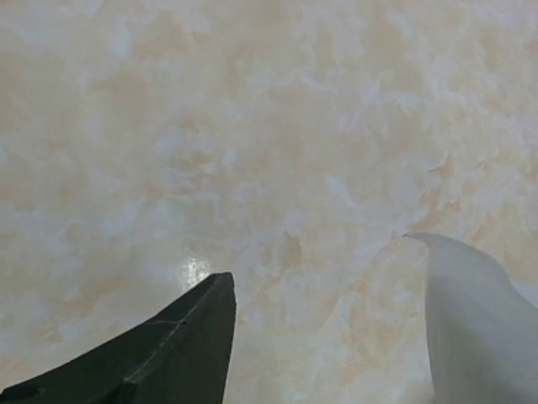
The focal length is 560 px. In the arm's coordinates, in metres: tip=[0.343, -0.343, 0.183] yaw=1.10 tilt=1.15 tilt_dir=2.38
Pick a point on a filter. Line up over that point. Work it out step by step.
Filter: at (501, 363)
Spot straight below the gripper: (161, 311)
Gap right in the image ≈ -0.008 m (as if seen from straight overhead; perspective puts the point's pixel right of the landing spot)
Gap up in the image ≈ -0.015 m
Image right, in the arm's axes = (cos(yaw), sin(yaw)) = (cos(1.10), sin(1.10)) = (0.454, 0.891)
Image up, in the arm's axes = (-sin(yaw), cos(yaw)) = (-0.891, 0.454)
Move = gap right × image right + gap up × image up = -0.008 × (0.454, 0.891) + (-0.015) × (-0.891, 0.454) = (0.010, -0.014) m
Goal = tip + move = (0.343, -0.343) + (0.010, -0.014) = (0.353, -0.357) m
Distance to move = √(0.010² + (-0.014)²) = 0.017 m
Already lined up (within 0.02 m)? 0.017 < 0.02, so yes
